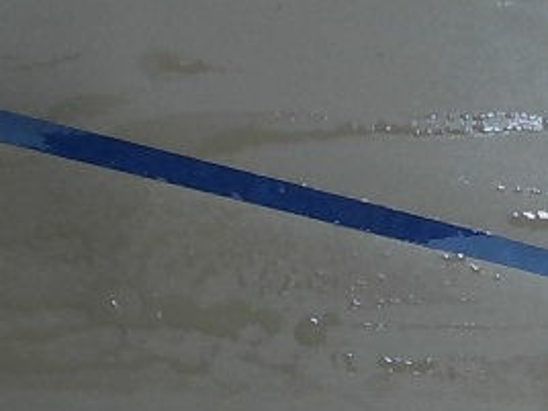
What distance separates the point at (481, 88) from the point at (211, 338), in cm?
13.2 centimetres
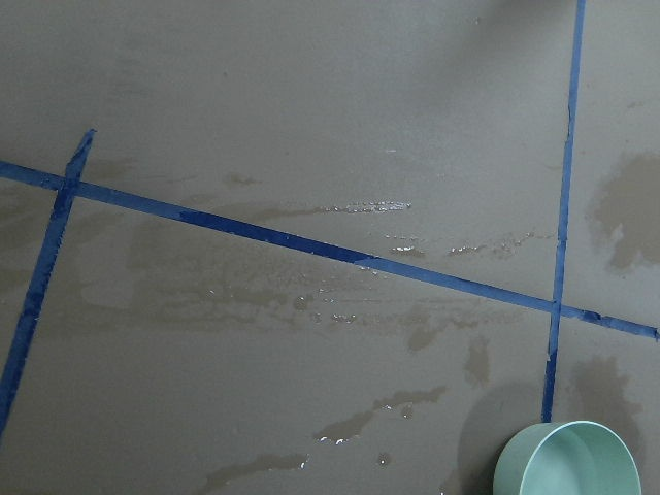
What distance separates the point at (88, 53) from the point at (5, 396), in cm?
22.2 centimetres
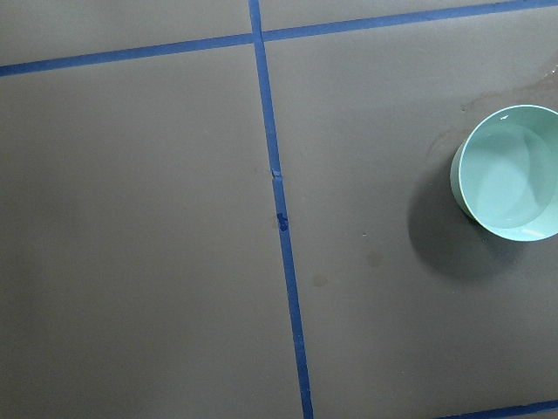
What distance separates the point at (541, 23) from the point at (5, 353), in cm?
61.1 centimetres
